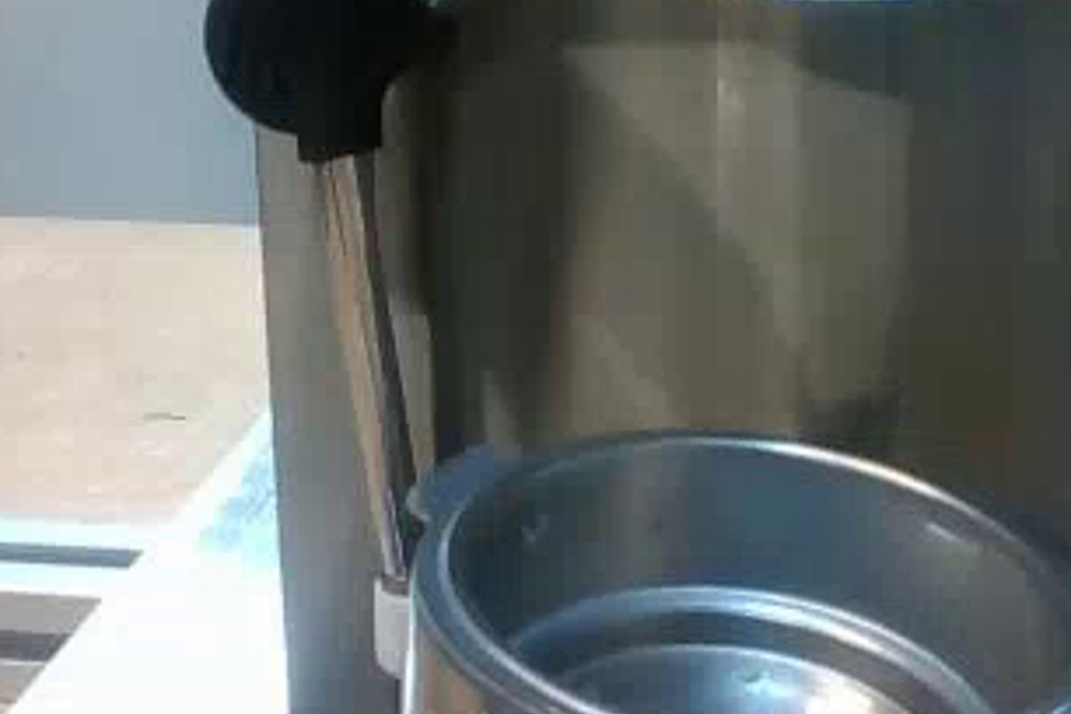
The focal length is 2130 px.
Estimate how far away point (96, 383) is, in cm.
63.2
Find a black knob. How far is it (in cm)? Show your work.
Location: (309, 36)
Edges: (214, 0), (390, 86)
Apparent size = √((390 − 214)² + (86 − 0)²) = 196 px
True size ≈ 2.7 cm
Distance from the camera = focal length × true size / apparent size = 2130 × 2.7 / 196 = 29.3 cm
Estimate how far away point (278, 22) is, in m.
0.293
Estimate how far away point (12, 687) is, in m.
0.476
